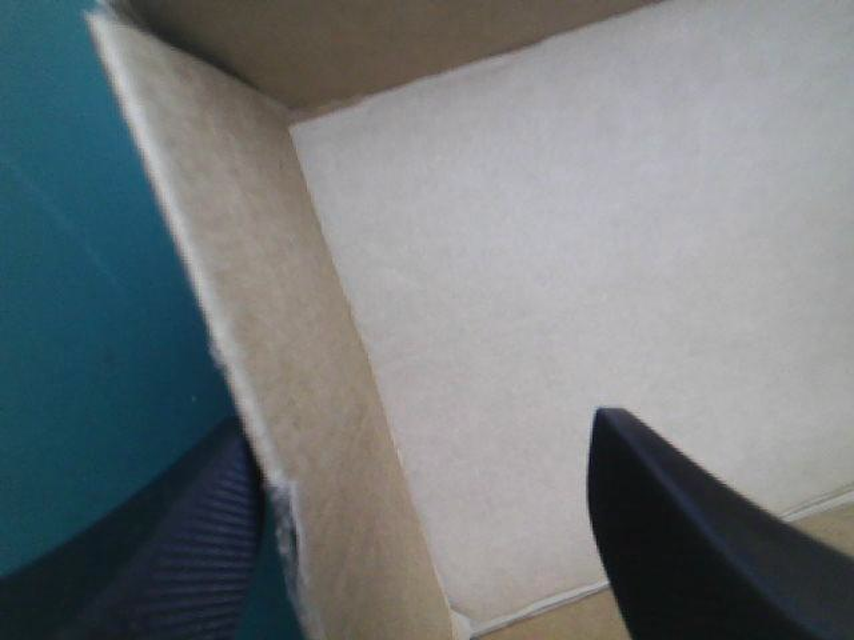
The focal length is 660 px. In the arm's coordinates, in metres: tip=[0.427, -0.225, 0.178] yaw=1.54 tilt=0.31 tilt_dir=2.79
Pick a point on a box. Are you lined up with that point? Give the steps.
Box: pixel (467, 226)
Spot straight below the gripper: (395, 361)
Gap right in the picture ≈ 0.026 m
Gap up in the picture ≈ 0.045 m
Picture right, in the arm's axes = (cos(yaw), sin(yaw)) = (cos(1.54), sin(1.54)) = (0.031, 1.000)
Picture up, in the arm's axes = (-sin(yaw), cos(yaw)) = (-1.000, 0.031)
Move = gap right * picture right + gap up * picture up = 0.026 * (0.031, 1.000) + 0.045 * (-1.000, 0.031) = (-0.044, 0.027) m
Target = tip + move = (0.427, -0.225) + (-0.044, 0.027) = (0.383, -0.198) m
Distance to move = sqrt((-0.044)^2 + 0.027^2) = 0.052 m
Lined up (within 0.02 m)? 0.052 >= 0.02, so no
